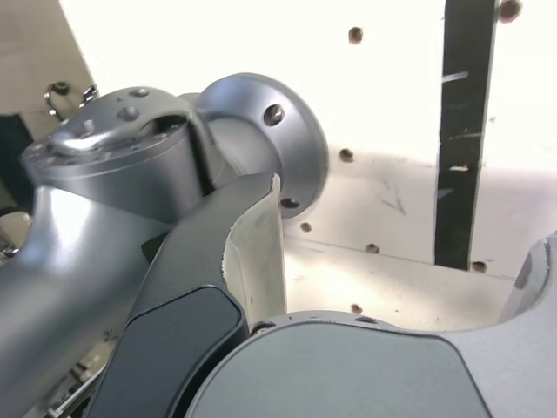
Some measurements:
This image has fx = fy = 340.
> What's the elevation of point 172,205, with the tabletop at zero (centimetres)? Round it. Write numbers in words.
eleven centimetres
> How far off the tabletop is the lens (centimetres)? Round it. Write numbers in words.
nineteen centimetres
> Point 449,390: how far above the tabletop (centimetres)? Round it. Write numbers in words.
fifteen centimetres
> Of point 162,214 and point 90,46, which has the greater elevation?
point 162,214
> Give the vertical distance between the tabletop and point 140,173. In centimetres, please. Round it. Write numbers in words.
twelve centimetres
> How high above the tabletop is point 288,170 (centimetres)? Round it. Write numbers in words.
two centimetres
